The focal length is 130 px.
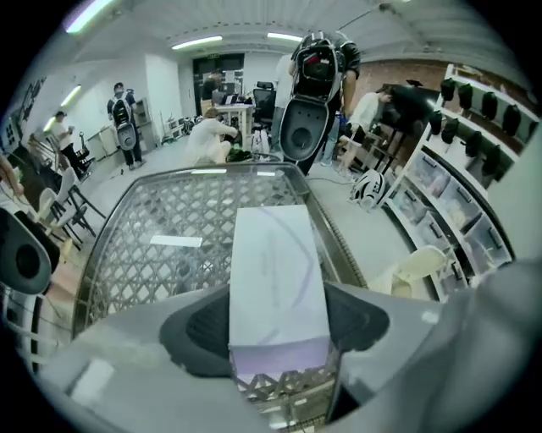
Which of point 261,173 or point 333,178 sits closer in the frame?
point 261,173

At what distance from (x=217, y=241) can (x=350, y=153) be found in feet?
7.715

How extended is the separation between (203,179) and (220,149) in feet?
4.445

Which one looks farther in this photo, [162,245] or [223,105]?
[223,105]

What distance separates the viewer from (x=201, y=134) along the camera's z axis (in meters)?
1.216

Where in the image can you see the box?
(274, 271)

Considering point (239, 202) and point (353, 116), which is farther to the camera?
point (353, 116)

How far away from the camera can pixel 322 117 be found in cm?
80.6

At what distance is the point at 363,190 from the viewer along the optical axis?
1382 mm

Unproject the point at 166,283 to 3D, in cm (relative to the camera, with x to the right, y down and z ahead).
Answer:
(-19.0, 11.3, 17.0)

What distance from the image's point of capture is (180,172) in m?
0.347

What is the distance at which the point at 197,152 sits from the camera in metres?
1.292

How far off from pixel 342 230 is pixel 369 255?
0.356 meters

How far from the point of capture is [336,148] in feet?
7.462

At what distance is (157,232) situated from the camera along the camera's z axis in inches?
8.83

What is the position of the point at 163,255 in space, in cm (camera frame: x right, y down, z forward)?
(-21.9, 7.1, 19.7)

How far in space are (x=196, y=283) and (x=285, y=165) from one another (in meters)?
0.431

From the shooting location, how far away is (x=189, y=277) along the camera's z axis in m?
0.184
